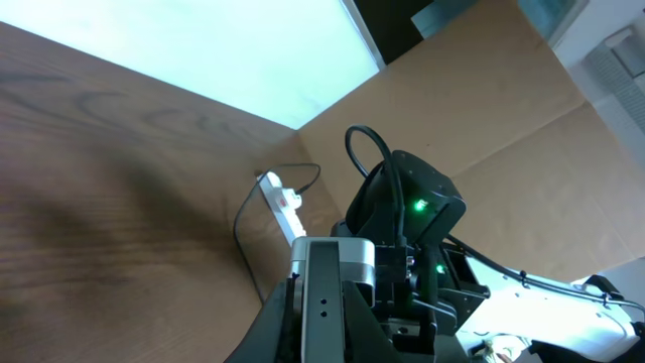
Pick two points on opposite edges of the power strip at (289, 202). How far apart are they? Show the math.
Real size ≈ 7.2 cm
Endpoints: (272, 212), (301, 197)
Size in pixels = √((301 − 272)² + (212 − 197)²) = 33 px
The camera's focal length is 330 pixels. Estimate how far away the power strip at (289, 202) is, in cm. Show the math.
Distance = focal length × real size / size in pixels = 330 × 7.2 / 33 = 72.0 cm
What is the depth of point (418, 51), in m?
1.044
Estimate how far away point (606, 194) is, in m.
0.846
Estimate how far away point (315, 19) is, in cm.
70.4
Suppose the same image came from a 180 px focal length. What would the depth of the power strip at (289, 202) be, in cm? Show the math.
Distance = focal length × real size / size in pixels = 180 × 7.2 / 33 = 39.3 cm
